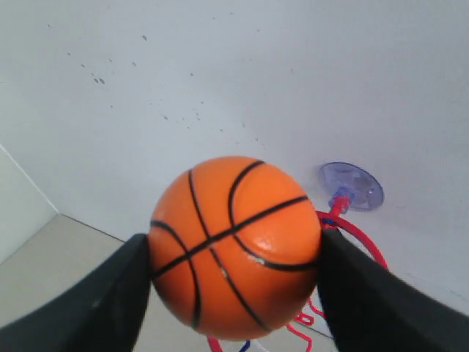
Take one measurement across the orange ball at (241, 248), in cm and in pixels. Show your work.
Real size ≈ 5.2 cm
Edge pixels: (148, 238), (317, 256)
Size in pixels = √((317 − 148)² + (256 − 238)²) = 170 px
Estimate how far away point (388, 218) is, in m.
0.22
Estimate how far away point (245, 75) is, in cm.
20.5
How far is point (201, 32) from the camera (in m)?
0.20
